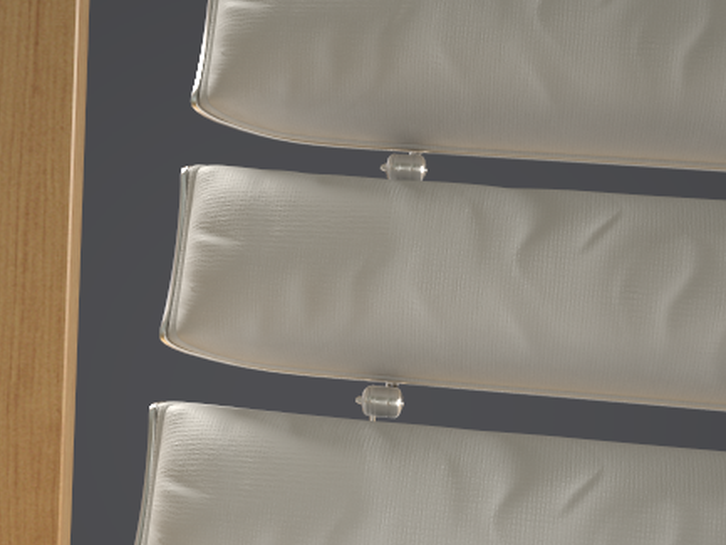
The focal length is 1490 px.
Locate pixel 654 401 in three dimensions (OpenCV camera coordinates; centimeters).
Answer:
(19, 8, 95)

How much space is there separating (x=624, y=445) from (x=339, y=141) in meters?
0.28

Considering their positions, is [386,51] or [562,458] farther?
[386,51]

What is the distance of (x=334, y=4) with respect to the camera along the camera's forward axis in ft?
3.16

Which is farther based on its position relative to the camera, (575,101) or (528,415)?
(528,415)

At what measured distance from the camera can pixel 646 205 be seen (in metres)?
0.92

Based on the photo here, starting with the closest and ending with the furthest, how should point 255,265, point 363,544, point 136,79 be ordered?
point 363,544
point 255,265
point 136,79

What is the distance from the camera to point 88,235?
1.39m

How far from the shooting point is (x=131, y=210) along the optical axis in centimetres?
139

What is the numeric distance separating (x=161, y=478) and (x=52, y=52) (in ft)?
1.88

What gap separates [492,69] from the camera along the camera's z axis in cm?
95

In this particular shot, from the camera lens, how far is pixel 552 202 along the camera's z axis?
93 centimetres

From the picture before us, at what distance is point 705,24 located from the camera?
36.7 inches

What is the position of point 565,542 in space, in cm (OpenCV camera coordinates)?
(12, 16, 86)

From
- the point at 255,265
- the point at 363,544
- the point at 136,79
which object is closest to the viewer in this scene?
the point at 363,544

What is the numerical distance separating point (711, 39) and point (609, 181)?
0.49m

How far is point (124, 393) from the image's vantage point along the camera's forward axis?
4.63 feet

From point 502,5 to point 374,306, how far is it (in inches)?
8.2

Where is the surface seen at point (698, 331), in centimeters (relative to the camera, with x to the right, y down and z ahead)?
(20, 4, 89)

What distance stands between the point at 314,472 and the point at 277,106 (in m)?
0.25

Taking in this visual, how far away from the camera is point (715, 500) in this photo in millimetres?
858

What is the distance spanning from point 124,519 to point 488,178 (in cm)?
48

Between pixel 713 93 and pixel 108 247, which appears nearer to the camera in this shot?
pixel 713 93
